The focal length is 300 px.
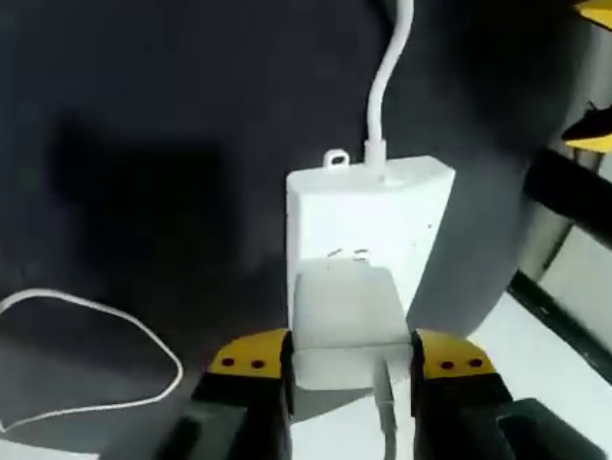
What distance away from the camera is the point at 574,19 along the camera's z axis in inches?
6.32

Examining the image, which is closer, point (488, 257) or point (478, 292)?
point (488, 257)

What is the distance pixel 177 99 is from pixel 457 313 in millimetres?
452

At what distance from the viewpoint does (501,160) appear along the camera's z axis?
232 mm

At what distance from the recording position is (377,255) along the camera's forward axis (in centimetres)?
16.6

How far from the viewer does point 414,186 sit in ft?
0.495

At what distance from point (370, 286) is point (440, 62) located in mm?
136

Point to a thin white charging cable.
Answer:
(9,349)

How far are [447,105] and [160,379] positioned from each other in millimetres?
309

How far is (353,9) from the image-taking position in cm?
11.3

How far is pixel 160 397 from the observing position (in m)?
0.232

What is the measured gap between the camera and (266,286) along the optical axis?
0.199 m

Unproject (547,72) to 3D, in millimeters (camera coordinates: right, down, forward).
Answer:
(228, -148, 190)

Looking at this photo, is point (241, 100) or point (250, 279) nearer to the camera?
point (241, 100)

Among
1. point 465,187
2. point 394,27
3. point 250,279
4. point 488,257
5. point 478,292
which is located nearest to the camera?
point 394,27

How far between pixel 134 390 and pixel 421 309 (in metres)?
0.320

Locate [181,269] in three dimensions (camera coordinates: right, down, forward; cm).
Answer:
(-7.2, 2.4, 16.4)

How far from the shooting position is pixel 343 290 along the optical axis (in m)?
0.122
